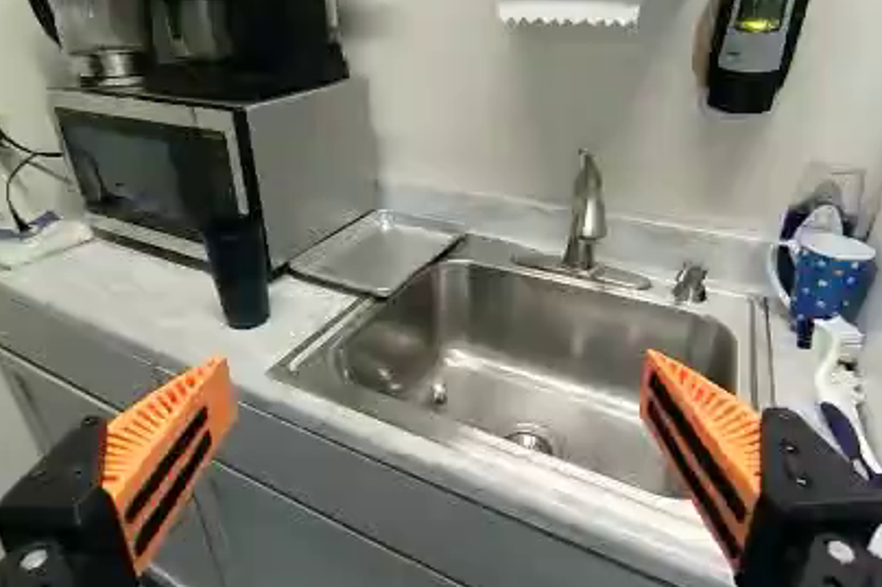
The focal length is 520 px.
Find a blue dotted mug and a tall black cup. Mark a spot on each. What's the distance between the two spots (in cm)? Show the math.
Blue dotted mug: at (828, 276), depth ≈ 73.0 cm
Tall black cup: at (241, 271), depth ≈ 79.1 cm
Difference across the image ≈ 84.9 cm
Depth difference = 79.1 − 73.0 = 6.1 cm
Distance = √(difference across the image² + depth difference²) = √(84.9² + 6.1²) = 85.1 cm
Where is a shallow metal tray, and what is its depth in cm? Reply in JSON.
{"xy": [374, 252], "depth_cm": 107.8}
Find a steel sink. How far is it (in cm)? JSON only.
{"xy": [533, 341], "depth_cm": 101.4}
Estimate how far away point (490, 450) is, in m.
0.604
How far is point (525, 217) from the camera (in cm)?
108.7
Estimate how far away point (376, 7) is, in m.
1.079
